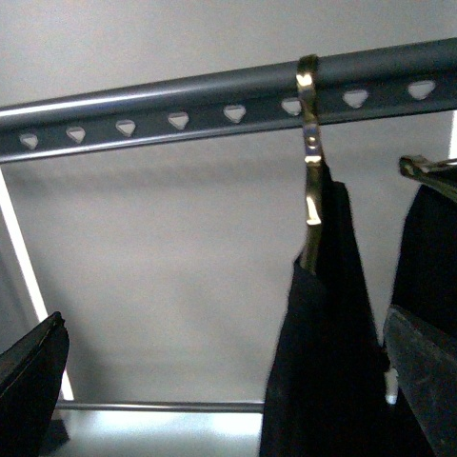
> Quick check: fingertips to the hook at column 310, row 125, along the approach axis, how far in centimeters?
24.6
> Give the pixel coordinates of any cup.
no cup visible
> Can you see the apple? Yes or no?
no
